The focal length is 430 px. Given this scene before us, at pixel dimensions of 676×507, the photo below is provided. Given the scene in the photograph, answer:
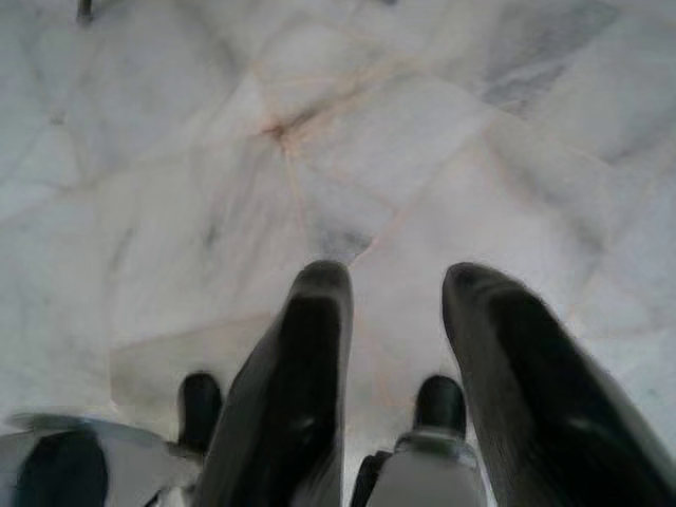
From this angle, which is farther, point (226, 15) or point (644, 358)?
point (226, 15)

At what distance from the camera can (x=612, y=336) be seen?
60.4 centimetres

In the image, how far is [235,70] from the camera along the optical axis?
83.8 centimetres

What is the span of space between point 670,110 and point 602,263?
0.27 metres

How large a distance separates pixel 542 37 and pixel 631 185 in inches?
11.54

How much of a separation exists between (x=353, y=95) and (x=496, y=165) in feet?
0.92

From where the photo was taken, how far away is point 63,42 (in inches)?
36.25

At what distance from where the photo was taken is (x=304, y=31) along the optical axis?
32.53 inches

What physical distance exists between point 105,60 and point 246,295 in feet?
2.02

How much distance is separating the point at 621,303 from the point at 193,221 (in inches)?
27.45

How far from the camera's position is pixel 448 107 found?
721 millimetres

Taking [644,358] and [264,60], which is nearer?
[644,358]

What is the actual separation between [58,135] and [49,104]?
3.11 inches

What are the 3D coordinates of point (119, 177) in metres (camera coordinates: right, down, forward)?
(-0.427, -0.139, 0.835)

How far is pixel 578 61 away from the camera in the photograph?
0.70 m

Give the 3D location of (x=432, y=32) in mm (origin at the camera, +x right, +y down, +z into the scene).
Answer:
(172, -390, 763)

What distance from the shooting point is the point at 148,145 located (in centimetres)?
84.0

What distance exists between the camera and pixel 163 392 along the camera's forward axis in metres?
0.70

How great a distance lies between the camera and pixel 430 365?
0.63 meters

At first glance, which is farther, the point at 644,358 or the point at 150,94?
the point at 150,94

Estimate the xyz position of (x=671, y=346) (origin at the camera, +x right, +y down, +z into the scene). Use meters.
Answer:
(0.466, 0.137, 0.589)
